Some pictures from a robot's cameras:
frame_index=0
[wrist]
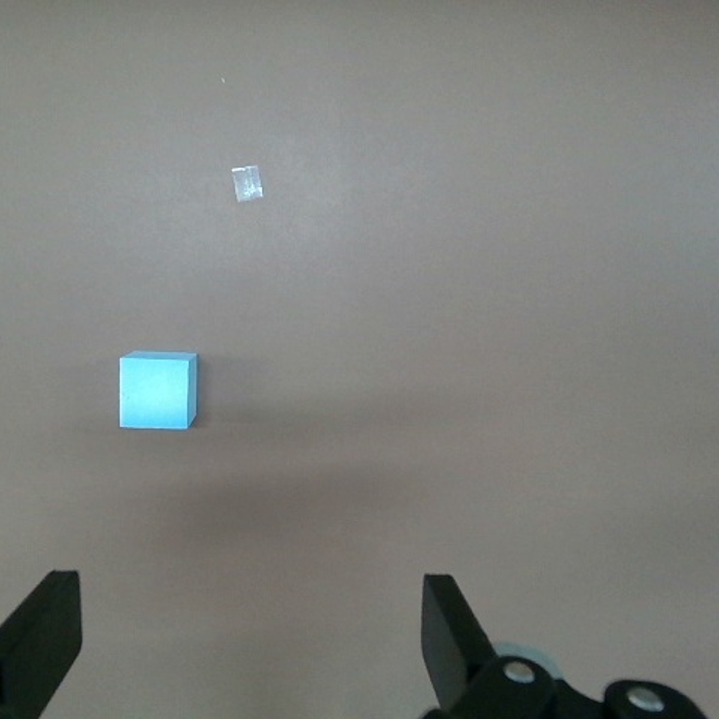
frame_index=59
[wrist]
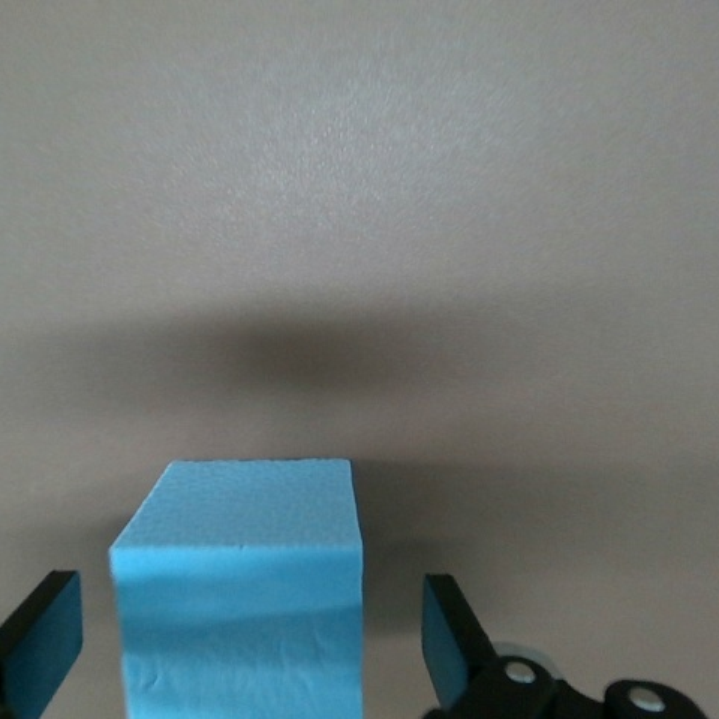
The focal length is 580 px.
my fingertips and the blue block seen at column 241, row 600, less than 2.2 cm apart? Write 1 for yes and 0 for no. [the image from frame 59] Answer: 0
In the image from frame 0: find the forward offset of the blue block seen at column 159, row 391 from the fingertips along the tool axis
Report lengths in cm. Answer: 33.3 cm.
